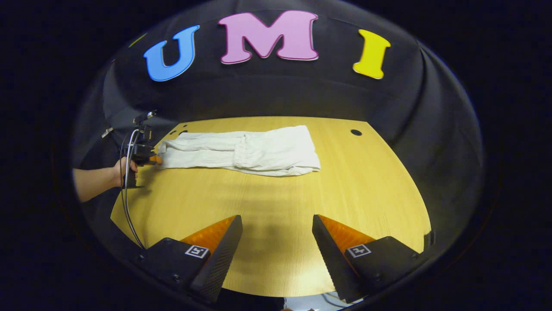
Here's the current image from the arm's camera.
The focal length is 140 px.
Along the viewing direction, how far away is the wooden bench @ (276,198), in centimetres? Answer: 33 centimetres.
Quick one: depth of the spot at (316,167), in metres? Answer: 0.38 metres.
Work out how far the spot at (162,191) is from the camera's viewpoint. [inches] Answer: 13 inches.
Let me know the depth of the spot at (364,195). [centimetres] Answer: 31 centimetres.
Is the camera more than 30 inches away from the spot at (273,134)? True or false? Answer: False.
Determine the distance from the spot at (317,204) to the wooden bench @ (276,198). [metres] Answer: 0.10 metres.
